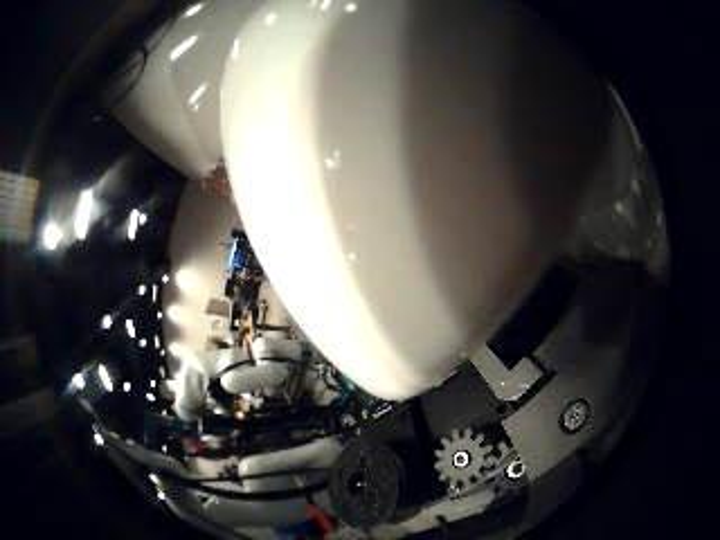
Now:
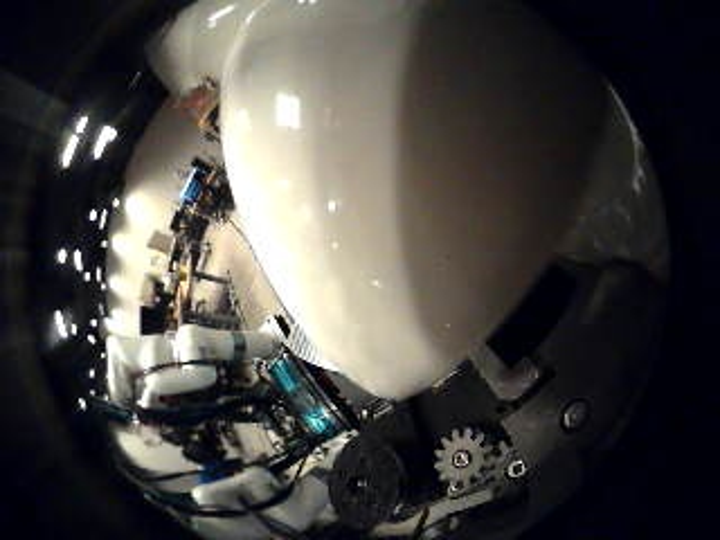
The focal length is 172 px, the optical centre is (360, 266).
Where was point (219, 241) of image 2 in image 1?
[272, 297]
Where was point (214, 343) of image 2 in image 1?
[283, 348]
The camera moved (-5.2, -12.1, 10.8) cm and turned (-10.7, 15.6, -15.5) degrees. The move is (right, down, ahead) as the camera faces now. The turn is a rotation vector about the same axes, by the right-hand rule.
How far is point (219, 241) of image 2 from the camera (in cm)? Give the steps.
In image 1: (272, 297)
Lens distortion: too large to triangulate
Estimated depth ≈ 296.4 cm
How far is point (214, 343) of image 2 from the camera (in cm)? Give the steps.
In image 1: (283, 348)
Lens distortion: too large to triangulate
Estimated depth ≈ 35.3 cm
